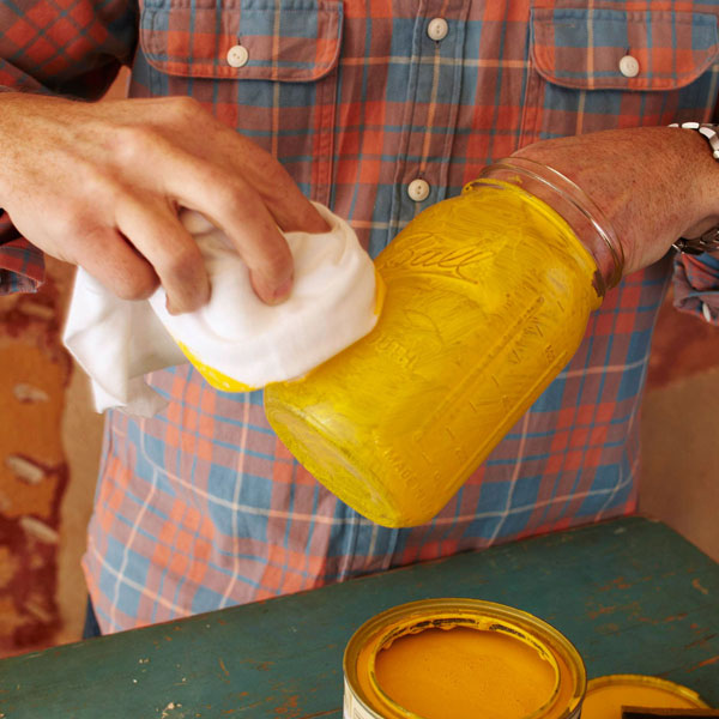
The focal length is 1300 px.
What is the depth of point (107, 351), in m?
0.588
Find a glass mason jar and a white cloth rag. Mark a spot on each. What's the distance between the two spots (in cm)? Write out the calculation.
Glass mason jar: at (452, 342), depth ≈ 55.7 cm
White cloth rag: at (227, 319), depth ≈ 53.8 cm
Offset across the image ≈ 9.5 cm
Depth offset = 55.7 − 53.8 = 1.9 cm
Distance = √(offset across the image² + depth offset²) = √(9.5² + 1.9²) = 9.7 cm
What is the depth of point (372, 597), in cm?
79.5
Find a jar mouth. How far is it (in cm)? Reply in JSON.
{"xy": [566, 207], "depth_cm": 60.5}
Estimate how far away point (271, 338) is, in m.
0.538
